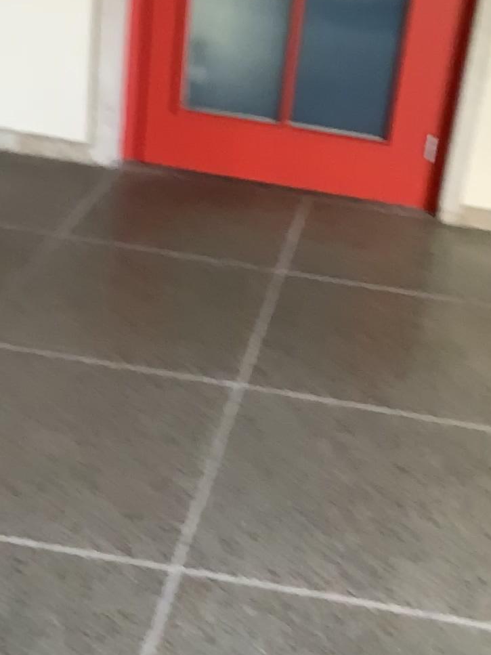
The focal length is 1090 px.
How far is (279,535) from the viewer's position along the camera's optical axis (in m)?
2.24

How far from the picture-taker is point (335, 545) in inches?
87.6

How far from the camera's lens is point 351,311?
3.14m

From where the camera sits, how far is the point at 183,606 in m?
2.04

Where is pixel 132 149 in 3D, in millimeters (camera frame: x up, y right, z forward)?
(639, -406, 3912)

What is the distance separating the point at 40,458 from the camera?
93.9 inches

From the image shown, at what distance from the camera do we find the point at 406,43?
3.59 meters

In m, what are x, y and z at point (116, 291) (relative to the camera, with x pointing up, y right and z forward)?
(0.10, -0.36, 3.09)

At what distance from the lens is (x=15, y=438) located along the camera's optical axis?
2.44m

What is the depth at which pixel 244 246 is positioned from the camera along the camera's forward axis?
3.45 m

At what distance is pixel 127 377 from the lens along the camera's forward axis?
270 cm

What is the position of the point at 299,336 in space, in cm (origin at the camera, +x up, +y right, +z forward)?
(-3, 15, 298)
